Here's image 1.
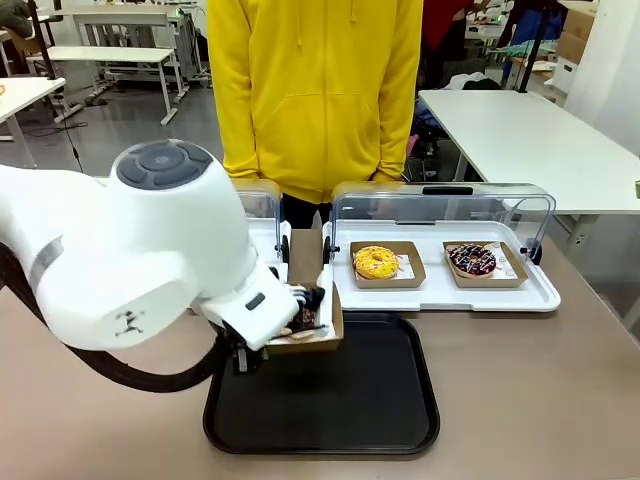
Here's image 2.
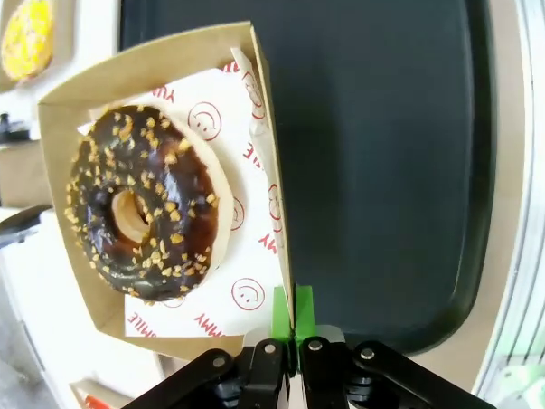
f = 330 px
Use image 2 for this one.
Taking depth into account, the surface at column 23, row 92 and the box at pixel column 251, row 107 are 33.0 centimetres apart.
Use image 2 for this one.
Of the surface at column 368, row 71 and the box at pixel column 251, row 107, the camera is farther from the surface at column 368, row 71.
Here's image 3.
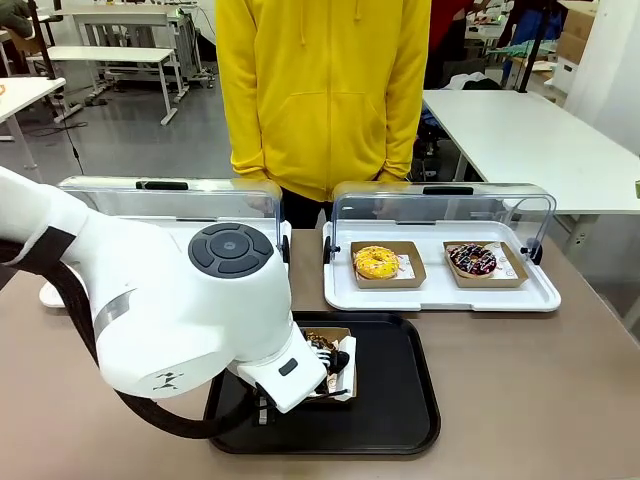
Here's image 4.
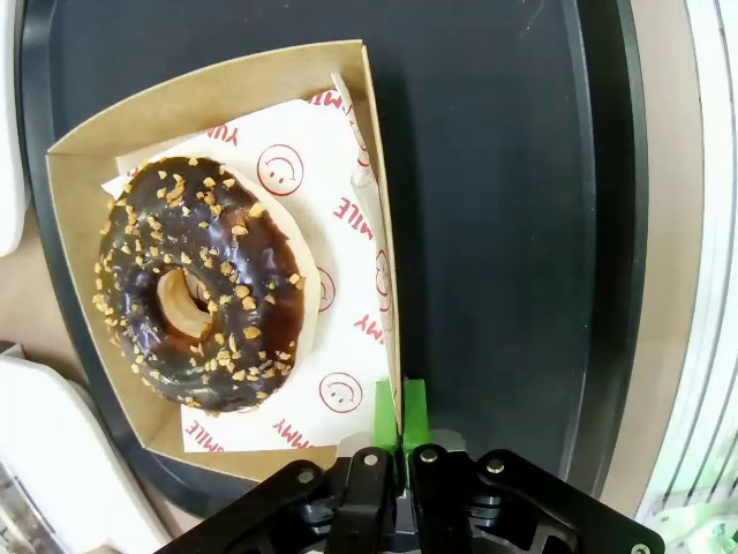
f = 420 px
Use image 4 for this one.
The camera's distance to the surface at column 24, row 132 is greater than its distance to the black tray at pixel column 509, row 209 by 2.8 centimetres.
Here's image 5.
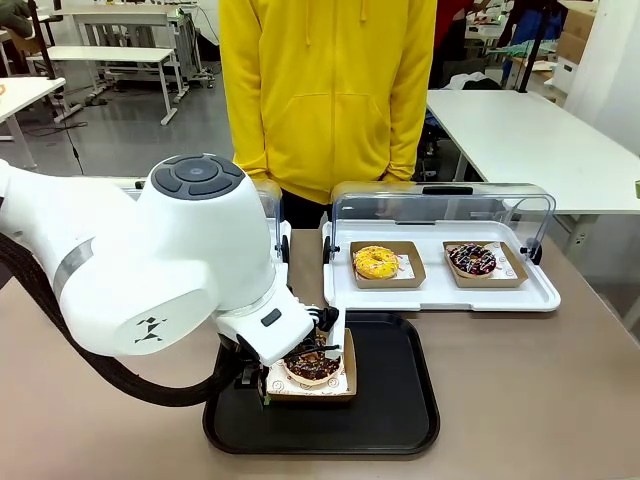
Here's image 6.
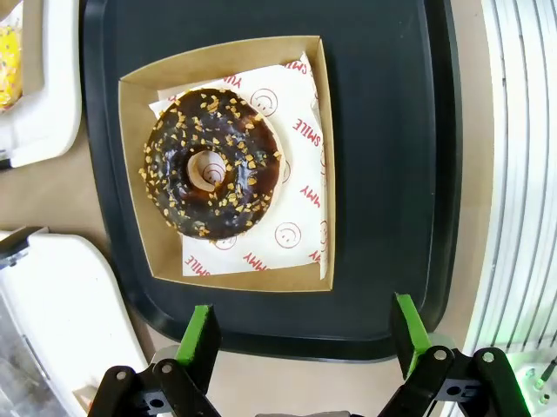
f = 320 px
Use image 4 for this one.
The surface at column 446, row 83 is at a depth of 12.0 centimetres.
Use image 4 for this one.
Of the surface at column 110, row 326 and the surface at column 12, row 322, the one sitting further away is the surface at column 12, row 322.
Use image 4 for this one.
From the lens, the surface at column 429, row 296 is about 14.5 centimetres away.
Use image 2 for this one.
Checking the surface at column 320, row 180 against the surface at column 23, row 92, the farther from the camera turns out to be the surface at column 23, row 92.
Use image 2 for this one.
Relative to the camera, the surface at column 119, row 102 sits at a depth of 14.5 centimetres.
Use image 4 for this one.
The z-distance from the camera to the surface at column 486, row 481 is 9.0 centimetres.
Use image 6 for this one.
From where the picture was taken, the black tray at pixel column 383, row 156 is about 18.6 centimetres away.
